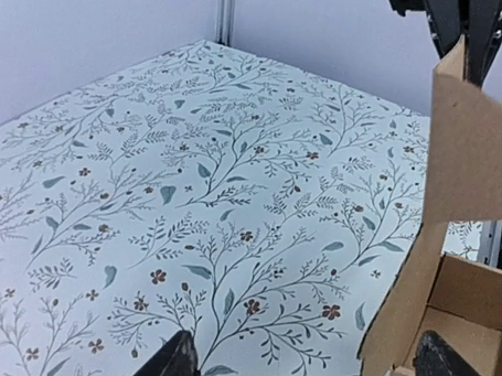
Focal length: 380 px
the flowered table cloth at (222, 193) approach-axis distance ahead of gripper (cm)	32
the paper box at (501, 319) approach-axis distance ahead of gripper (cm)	12
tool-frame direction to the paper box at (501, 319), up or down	down
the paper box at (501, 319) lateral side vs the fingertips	right
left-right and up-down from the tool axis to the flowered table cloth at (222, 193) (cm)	left 10; down 14
